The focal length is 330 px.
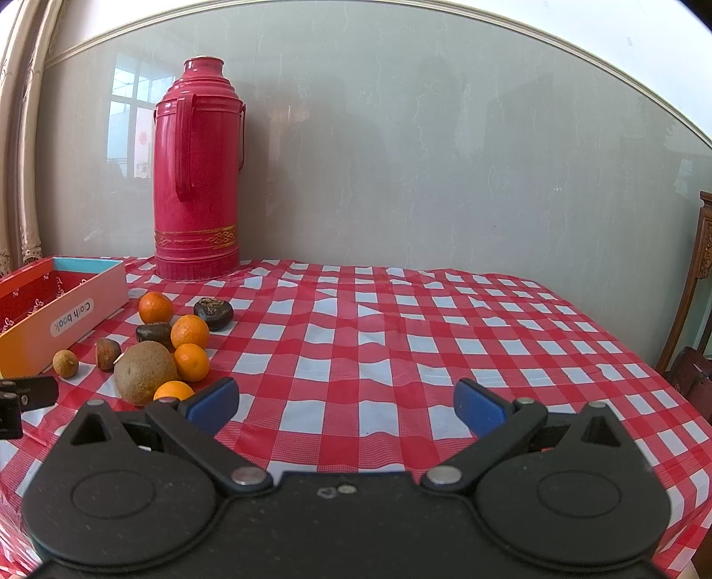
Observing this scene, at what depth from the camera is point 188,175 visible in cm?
40.9

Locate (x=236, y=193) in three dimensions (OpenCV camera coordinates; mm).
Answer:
(-184, -181, 510)

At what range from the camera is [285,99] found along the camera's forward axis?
20.60 inches

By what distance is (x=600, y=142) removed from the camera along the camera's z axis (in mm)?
517

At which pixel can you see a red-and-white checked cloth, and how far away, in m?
[401, 339], 0.356 m

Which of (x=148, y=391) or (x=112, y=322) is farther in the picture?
(x=112, y=322)

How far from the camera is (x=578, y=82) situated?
471 millimetres

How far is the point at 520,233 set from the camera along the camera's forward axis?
60.3 centimetres

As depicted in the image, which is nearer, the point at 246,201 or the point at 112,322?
the point at 112,322

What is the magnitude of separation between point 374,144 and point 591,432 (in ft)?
1.91

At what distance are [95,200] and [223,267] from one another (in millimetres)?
432

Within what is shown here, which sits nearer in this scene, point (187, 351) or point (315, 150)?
point (187, 351)

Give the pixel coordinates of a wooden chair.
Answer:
(680, 315)

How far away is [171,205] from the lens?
43.8cm

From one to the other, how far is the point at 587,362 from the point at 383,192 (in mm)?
443

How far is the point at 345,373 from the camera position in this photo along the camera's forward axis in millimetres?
292

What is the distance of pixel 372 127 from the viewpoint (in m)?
0.54

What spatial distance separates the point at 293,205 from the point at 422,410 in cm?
46.5

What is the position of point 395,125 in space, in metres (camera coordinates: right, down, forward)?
(0.088, -0.322, 0.540)
